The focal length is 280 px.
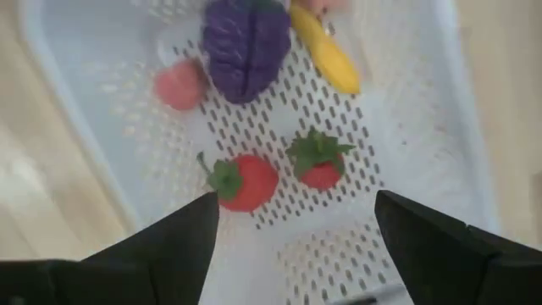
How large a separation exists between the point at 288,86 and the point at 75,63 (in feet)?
0.505

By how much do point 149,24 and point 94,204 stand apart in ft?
0.491

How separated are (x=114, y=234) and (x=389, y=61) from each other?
0.250 m

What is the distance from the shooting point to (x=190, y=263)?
7.8 centimetres

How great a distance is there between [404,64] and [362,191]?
0.312 feet

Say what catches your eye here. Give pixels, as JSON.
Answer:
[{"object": "bin", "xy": [440, 127]}]

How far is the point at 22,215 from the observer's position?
231 millimetres

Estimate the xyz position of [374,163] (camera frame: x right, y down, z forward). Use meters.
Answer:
(0.076, 0.007, 0.204)

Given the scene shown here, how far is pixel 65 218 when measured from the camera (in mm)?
230

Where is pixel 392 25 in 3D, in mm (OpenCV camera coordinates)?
(71, -75, 160)

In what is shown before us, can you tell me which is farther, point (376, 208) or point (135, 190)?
point (135, 190)

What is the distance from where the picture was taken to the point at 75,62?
195 mm

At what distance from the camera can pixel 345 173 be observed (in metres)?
0.207

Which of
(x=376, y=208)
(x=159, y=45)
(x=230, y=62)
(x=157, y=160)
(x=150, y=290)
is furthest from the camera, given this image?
(x=157, y=160)

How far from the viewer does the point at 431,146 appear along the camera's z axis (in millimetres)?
165

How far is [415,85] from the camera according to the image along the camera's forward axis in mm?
162

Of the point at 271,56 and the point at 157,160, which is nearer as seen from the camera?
the point at 271,56

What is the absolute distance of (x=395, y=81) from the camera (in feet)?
0.569
